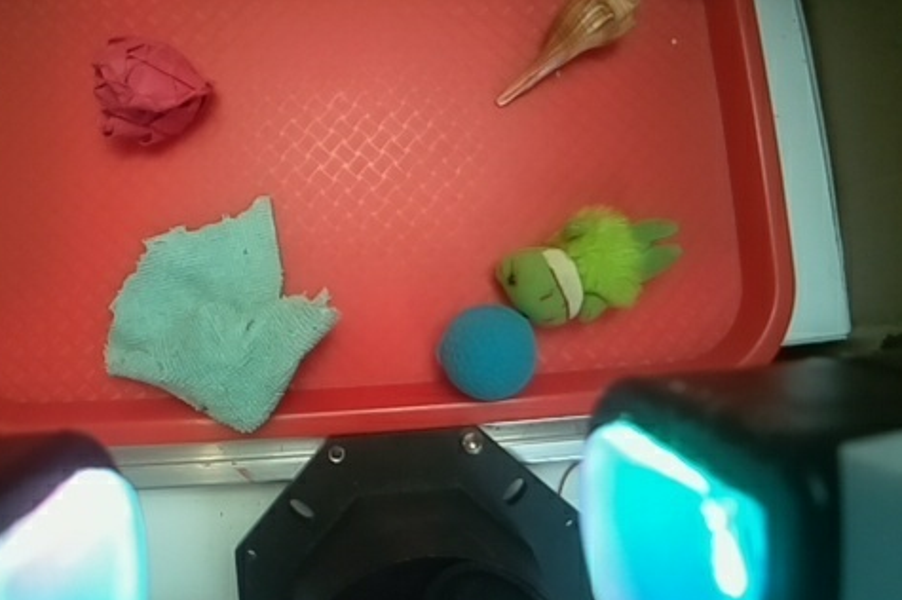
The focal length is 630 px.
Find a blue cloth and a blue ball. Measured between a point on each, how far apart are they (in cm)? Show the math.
Blue cloth: at (211, 319), depth ≈ 26.4 cm
Blue ball: at (490, 352), depth ≈ 26.5 cm
Difference in the image plane ≈ 11.9 cm
Depth difference = 26.5 − 26.4 = 0.1 cm
Total distance = √(difference in the image plane² + depth difference²) = √(11.9² + 0.1²) = 11.9 cm
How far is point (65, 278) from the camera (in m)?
0.285
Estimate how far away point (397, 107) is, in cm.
29.5
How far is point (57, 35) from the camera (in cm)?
29.3
